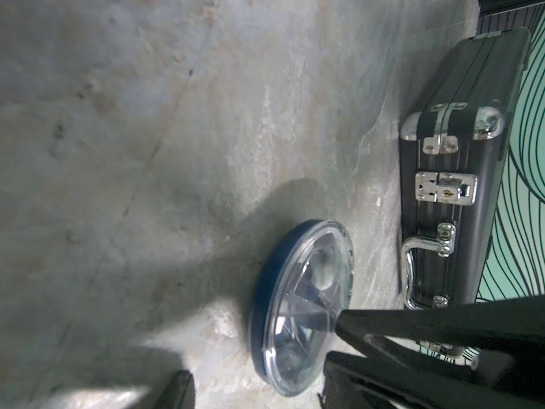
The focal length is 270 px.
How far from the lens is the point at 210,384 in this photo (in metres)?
0.10

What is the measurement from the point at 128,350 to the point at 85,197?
0.04 metres

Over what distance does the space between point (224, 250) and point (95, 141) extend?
54 mm

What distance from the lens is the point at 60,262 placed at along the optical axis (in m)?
0.06

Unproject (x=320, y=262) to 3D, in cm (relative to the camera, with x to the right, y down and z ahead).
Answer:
(2.4, 2.9, 14.2)

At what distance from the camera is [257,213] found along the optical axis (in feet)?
0.37

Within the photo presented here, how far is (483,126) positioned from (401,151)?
0.182 feet

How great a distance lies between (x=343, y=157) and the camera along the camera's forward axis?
0.546ft

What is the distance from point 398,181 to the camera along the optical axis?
25.3 centimetres

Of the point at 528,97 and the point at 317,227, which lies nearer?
the point at 317,227

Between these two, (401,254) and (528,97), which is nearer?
(401,254)

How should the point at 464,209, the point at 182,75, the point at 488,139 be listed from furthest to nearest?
the point at 464,209 → the point at 488,139 → the point at 182,75

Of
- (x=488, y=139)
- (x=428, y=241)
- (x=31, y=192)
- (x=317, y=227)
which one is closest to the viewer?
(x=31, y=192)

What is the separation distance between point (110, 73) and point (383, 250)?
233mm

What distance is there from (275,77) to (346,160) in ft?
0.25

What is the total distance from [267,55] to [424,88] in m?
0.22

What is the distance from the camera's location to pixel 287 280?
0.12 metres

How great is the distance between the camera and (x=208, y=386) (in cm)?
10.3

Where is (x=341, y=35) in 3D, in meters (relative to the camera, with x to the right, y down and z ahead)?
(0.034, -0.080, 0.147)

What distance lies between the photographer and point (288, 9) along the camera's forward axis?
0.374 ft

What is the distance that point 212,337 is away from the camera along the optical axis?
4.03 inches

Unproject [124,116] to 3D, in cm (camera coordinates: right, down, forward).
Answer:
(-3.8, -2.1, 7.0)

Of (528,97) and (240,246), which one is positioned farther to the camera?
(528,97)
